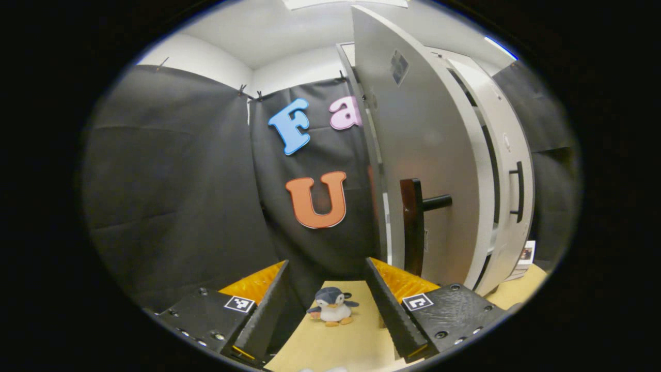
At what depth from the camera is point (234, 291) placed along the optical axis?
71 mm

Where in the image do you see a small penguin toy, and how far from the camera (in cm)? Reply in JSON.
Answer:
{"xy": [330, 305], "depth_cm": 43.3}

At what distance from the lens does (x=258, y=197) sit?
0.883 metres

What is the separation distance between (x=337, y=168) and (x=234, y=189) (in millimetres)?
547

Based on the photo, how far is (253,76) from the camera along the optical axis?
1.006 metres

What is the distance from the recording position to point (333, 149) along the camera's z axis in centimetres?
85.6

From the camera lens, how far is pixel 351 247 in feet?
2.858

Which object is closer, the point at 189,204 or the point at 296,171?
the point at 189,204

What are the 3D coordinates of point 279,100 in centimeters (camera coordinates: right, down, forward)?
(-32.0, -63.5, 88.6)

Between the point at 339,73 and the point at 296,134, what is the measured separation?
578 millimetres

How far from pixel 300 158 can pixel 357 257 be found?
714 mm

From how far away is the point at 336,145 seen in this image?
85.2 cm

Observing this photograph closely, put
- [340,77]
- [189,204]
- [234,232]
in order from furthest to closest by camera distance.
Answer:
[340,77] → [234,232] → [189,204]

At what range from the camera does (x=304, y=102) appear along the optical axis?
85.7 centimetres

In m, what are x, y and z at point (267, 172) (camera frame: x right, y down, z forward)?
(-0.359, -0.103, 0.907)

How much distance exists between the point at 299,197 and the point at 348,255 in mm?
472

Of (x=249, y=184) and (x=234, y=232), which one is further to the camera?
(x=249, y=184)

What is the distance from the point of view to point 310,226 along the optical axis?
2.959 feet
